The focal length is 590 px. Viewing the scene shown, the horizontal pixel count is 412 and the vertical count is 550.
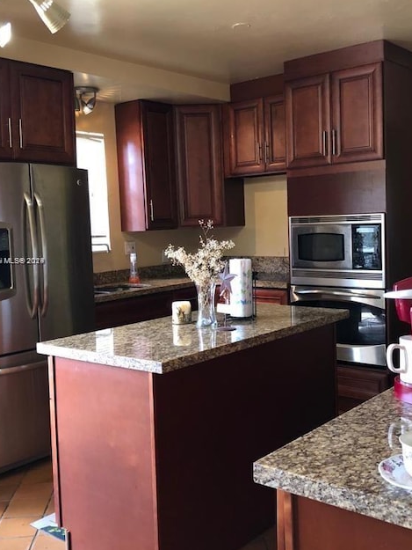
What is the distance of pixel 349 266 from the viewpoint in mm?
3919

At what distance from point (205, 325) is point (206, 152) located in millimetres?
2465

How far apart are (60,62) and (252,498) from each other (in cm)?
269

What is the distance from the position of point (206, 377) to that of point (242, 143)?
111 inches

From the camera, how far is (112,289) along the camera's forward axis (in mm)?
4398

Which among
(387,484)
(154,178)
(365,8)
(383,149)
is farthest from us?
(154,178)

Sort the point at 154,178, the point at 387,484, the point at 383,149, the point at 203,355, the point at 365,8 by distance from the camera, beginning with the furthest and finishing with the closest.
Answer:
the point at 154,178
the point at 383,149
the point at 365,8
the point at 203,355
the point at 387,484

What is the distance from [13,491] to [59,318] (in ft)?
3.10

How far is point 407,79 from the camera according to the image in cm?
389

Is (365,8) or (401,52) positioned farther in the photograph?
(401,52)

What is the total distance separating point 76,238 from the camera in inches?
140

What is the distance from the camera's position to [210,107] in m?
4.71

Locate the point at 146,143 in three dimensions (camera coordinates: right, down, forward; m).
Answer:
(-0.45, -1.00, 4.50)

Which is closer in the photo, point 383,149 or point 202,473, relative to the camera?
point 202,473

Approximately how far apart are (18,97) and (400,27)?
2246mm

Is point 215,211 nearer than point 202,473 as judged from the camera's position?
No

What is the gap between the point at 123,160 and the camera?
4628 millimetres

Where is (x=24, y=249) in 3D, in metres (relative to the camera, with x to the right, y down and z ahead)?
(-1.00, -0.14, 3.28)

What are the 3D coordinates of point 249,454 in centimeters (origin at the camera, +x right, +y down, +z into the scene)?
(18, 74, 249)

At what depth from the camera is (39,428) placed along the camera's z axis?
11.1ft

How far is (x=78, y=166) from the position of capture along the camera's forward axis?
4430mm

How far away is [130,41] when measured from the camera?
350cm

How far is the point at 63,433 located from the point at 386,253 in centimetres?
232
